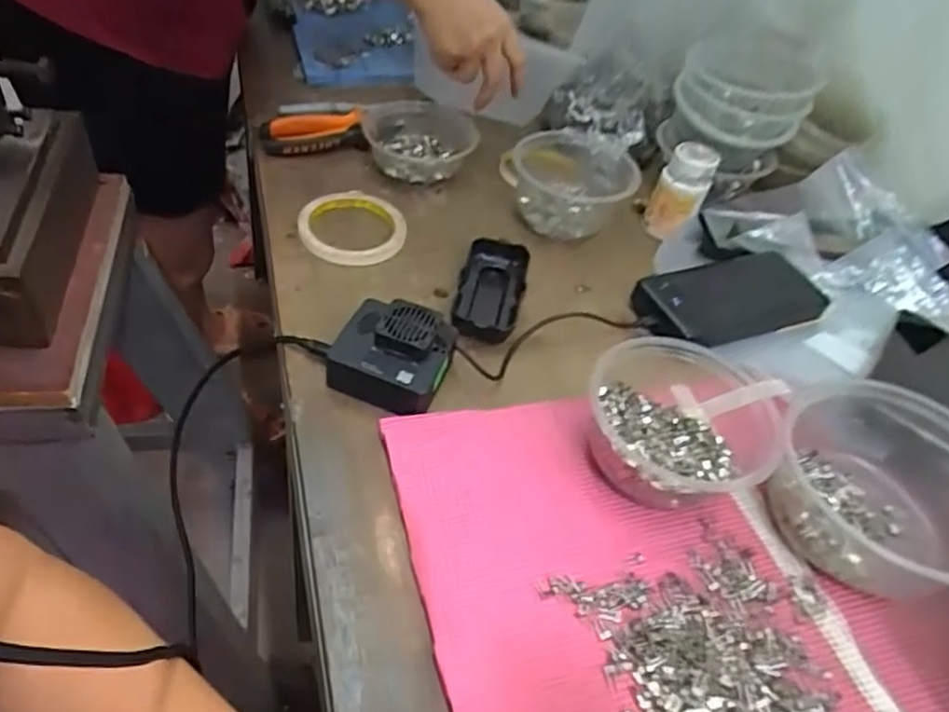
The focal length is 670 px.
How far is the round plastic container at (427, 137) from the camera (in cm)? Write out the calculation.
Edge pixels: (363, 134), (480, 135)
True span ≈ 12.2 cm
Span in pixels = √((480 − 363)² + (135 − 134)²) = 117 px
Depth = focal length × true span / span in pixels = 670 × 12.2 / 117 = 69.9 cm
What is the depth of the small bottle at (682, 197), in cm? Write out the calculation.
Edge pixels: (703, 144), (657, 238)
True span ≈ 9.8 cm
Span in pixels = √((703 − 657)² + (238 − 144)²) = 105 px
Depth = focal length × true span / span in pixels = 670 × 9.8 / 105 = 62.5 cm
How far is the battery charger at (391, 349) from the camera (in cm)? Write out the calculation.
Edge pixels: (338, 334), (444, 376)
True span ≈ 8.4 cm
Span in pixels = √((444 − 338)² + (376 − 334)²) = 114 px
Depth = focal length × true span / span in pixels = 670 × 8.4 / 114 = 49.4 cm
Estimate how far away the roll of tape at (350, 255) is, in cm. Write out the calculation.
Edge pixels: (297, 228), (407, 228)
True span ≈ 10.0 cm
Span in pixels = 407 − 297 = 110 px
Depth = focal length × true span / span in pixels = 670 × 10.0 / 110 = 60.9 cm
